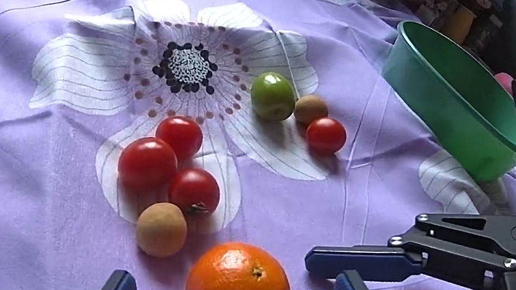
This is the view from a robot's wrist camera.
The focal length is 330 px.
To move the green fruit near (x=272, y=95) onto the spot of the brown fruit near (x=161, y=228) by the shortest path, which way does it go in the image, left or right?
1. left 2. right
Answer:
1. left
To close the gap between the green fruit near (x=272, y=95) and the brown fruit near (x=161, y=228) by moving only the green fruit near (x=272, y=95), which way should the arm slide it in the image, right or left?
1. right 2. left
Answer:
2. left
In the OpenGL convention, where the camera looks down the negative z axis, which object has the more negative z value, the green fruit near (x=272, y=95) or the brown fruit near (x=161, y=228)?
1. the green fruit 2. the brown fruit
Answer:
1. the green fruit
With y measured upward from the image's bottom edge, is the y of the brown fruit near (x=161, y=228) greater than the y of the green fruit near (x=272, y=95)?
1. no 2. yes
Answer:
1. no
